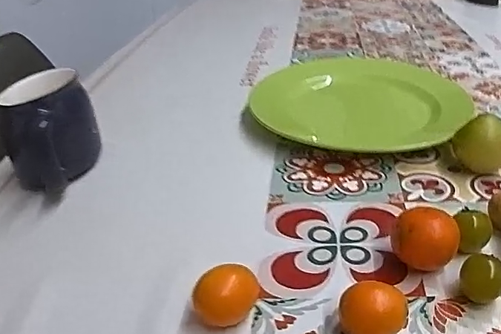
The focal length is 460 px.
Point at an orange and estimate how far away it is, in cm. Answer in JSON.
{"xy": [425, 238], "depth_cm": 25.3}
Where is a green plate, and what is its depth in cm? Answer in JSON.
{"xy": [347, 104], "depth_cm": 44.6}
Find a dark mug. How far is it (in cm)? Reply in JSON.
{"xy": [46, 110], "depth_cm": 31.4}
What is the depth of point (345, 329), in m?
0.243
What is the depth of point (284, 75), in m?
0.477
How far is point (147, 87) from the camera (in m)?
0.525
